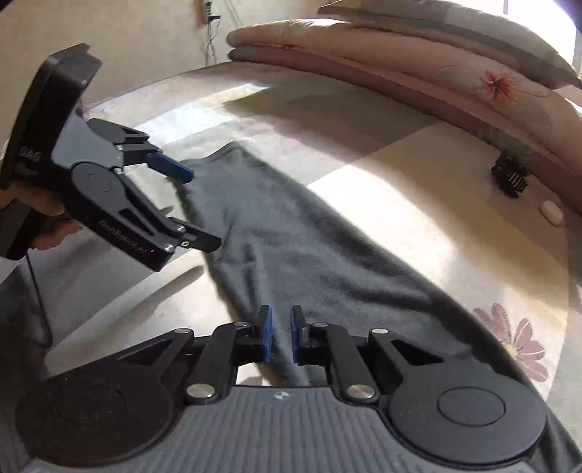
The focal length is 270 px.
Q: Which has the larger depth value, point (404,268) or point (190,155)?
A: point (190,155)
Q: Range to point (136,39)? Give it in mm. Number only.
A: 975
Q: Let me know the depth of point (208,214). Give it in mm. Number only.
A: 260
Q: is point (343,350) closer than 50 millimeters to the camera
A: no
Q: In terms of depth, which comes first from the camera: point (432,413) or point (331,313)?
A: point (432,413)
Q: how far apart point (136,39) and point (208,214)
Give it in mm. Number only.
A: 1502
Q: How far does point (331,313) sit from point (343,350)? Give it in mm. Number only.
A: 122
